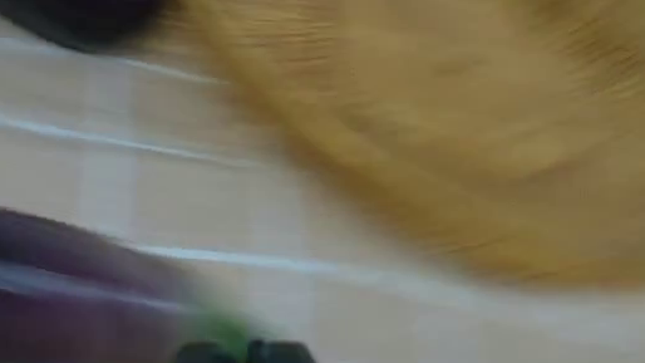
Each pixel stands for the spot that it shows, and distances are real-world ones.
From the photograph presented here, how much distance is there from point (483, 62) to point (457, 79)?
20 millimetres

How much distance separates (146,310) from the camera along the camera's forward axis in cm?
24.6

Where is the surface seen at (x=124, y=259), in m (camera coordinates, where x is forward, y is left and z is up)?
(0.251, 0.044, -0.017)

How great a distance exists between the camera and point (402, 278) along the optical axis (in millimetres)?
314

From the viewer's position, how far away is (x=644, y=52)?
0.448 meters

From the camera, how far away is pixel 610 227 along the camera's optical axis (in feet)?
1.223

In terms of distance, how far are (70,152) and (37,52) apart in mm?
43

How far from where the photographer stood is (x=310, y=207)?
0.320 metres

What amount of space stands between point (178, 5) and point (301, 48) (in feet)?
0.184

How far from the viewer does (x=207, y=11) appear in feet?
1.097

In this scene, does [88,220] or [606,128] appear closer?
[88,220]

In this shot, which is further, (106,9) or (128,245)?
(106,9)

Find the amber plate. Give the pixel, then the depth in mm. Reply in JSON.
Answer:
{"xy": [479, 52], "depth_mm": 418}

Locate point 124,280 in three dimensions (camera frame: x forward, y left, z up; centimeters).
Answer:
(24.5, 4.3, -2.2)

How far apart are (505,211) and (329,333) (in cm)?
9.2

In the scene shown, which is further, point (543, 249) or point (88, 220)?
point (543, 249)

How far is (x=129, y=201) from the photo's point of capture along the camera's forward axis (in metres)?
0.297

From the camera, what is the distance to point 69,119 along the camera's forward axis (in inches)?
12.25
